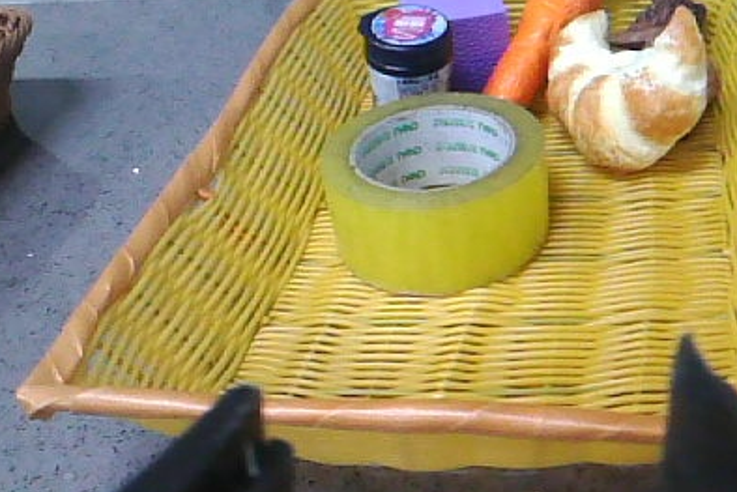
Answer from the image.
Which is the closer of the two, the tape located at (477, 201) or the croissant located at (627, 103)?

tape

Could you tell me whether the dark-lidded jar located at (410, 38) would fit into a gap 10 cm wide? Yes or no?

yes

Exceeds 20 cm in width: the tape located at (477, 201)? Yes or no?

no

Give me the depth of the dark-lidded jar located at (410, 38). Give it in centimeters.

48.6

